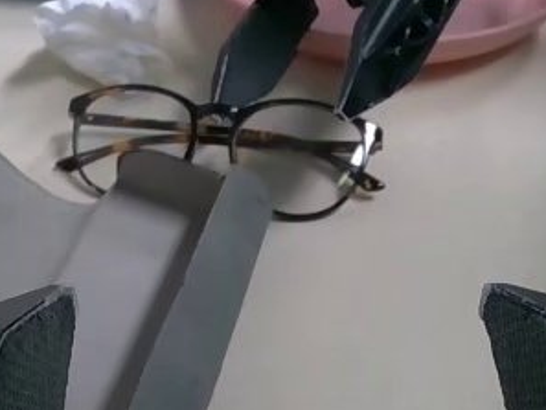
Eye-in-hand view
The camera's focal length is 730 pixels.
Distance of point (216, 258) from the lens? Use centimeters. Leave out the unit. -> 22.9
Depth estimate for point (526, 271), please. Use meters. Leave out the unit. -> 0.263
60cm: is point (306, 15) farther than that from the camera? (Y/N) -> N
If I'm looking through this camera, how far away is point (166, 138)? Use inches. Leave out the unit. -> 12.2
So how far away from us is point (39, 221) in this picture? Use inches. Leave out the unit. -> 10.8
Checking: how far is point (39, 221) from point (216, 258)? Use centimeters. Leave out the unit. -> 8.6
